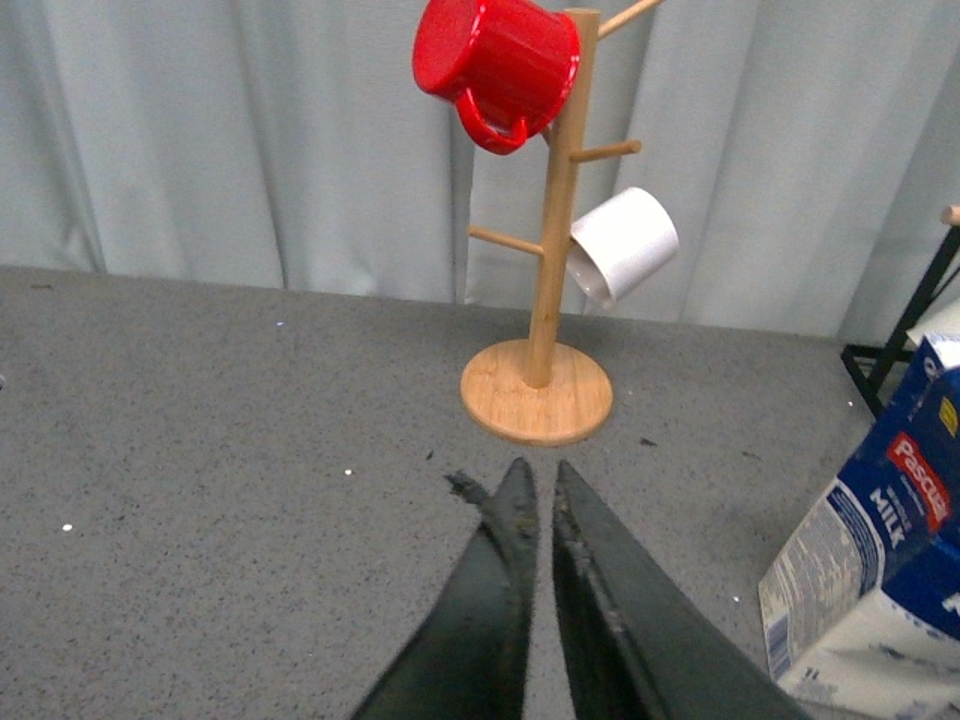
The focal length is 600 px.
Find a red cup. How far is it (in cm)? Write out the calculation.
Position in the image: (501, 59)
Endpoints: (416, 39), (566, 98)
Span in pixels = √((566 - 416)² + (98 - 39)²) = 161 px
Physical span ≈ 9.2 cm
Distance from the camera = focal length · physical span / span in pixels = 600 · 9.2 / 161 = 34.3 cm
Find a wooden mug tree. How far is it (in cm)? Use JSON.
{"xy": [534, 390], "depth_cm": 50.9}
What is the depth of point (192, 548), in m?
0.385
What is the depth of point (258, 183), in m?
0.583
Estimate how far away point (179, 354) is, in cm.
54.7
